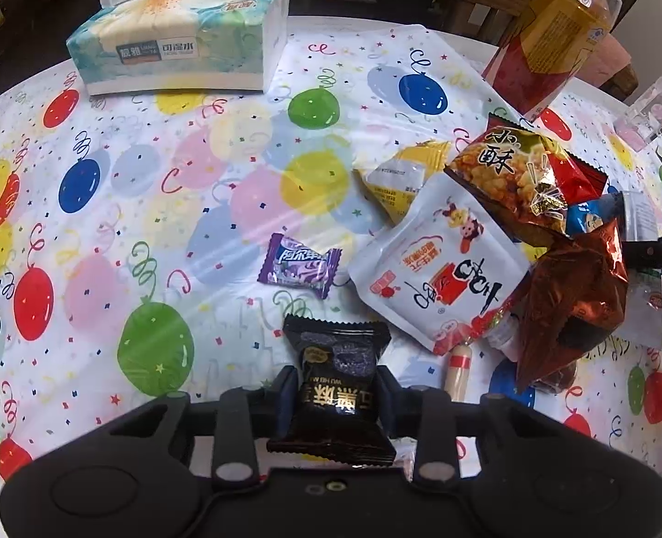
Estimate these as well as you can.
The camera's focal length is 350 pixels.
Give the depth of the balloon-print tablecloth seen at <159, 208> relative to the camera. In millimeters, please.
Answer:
195 millimeters
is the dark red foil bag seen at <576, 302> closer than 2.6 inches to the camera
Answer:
no
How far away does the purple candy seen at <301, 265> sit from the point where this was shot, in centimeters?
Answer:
18.9 centimeters
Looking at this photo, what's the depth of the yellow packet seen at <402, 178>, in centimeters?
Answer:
18.5 centimeters
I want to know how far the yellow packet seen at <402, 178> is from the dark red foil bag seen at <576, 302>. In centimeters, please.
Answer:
11.3 centimeters
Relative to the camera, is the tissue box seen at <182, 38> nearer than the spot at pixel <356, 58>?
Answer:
yes
